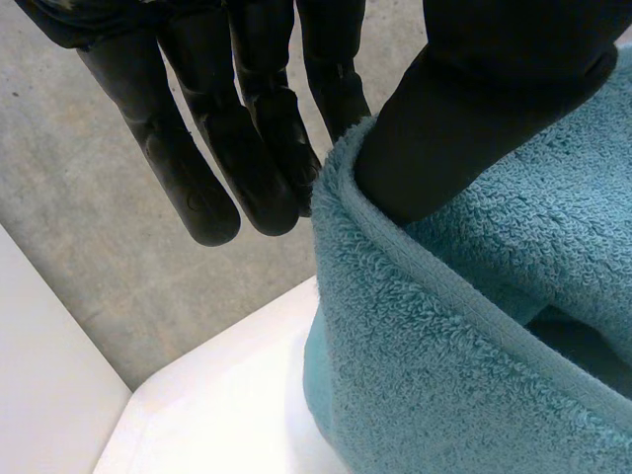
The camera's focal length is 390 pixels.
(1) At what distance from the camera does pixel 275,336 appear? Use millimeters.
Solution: about 533 mm
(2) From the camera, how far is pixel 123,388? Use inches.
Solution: about 24.2 in
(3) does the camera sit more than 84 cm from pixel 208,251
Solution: no
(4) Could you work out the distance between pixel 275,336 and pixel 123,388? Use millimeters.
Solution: about 285 mm
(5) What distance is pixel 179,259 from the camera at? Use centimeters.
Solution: about 63.5 cm
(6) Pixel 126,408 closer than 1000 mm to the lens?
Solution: yes
